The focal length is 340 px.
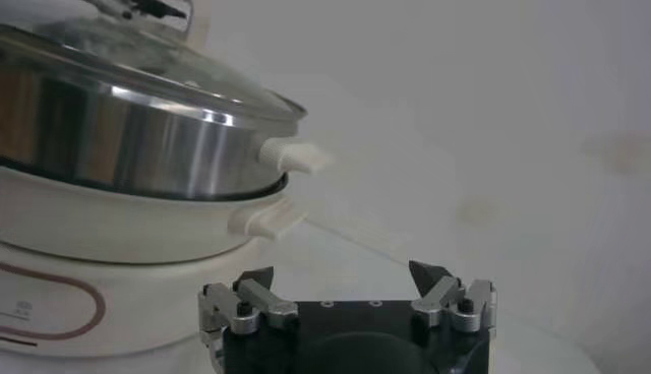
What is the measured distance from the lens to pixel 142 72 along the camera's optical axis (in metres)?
0.20

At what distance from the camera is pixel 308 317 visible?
15.5 cm

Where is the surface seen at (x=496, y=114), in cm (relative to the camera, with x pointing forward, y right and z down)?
(54.0, 27.4, -12.8)

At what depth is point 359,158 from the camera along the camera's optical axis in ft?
2.01

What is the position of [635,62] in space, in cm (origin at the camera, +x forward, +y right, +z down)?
(48.0, 44.4, -18.9)

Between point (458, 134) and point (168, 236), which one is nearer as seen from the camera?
point (168, 236)

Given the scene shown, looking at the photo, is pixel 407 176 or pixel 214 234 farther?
pixel 407 176

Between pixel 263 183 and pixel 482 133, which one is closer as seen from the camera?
pixel 263 183

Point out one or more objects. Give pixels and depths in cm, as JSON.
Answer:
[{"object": "round shiny steel steamer", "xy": [123, 143], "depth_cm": 20.4}]

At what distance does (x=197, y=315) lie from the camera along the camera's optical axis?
0.976 feet

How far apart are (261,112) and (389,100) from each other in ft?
1.25

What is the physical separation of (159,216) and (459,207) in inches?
19.50

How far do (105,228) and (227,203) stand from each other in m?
0.08

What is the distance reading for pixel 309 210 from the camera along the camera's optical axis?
2.146 feet

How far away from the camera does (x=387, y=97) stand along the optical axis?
0.58 meters

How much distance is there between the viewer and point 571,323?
1.889 ft

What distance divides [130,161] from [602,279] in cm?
69.2

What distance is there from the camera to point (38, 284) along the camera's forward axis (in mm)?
221
